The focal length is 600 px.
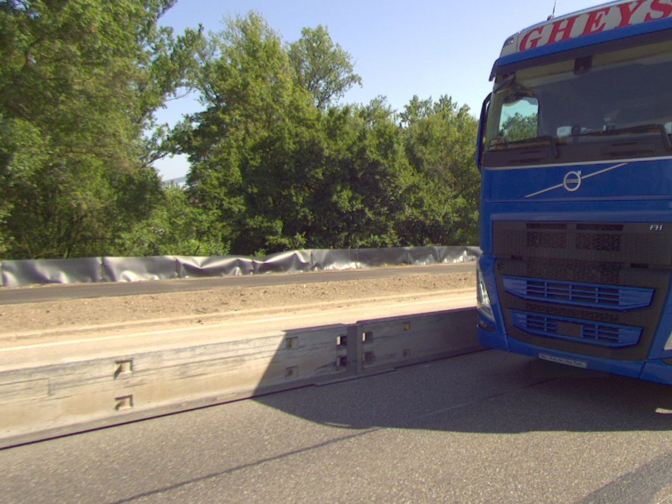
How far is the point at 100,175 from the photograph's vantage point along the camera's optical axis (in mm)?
22921

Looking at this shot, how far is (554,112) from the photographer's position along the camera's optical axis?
6.66 m

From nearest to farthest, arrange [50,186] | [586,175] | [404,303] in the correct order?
[586,175] → [404,303] → [50,186]

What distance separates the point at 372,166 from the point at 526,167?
1294cm

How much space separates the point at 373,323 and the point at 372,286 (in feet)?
11.7

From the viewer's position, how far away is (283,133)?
60.0 ft

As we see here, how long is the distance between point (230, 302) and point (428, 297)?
406cm

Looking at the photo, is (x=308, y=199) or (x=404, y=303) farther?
(x=308, y=199)

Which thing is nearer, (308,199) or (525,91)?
(525,91)

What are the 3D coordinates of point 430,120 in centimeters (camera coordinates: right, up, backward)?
(457, 611, -2870)

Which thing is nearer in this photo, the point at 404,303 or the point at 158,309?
the point at 158,309

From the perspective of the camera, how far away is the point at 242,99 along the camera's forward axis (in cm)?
2237

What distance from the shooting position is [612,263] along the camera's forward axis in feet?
16.5

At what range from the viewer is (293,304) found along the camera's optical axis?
10700 millimetres

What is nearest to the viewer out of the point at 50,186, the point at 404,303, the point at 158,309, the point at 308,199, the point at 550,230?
the point at 550,230

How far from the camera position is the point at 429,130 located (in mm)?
29289

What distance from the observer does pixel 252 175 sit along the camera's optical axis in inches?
731

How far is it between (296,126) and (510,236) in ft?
46.6

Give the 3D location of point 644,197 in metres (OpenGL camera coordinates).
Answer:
(2.54, 0.43, -4.77)

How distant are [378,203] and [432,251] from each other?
270 cm

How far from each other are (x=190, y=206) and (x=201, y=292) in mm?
7470

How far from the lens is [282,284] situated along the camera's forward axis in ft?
39.9

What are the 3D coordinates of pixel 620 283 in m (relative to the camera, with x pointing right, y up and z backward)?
(2.41, -0.26, -4.95)
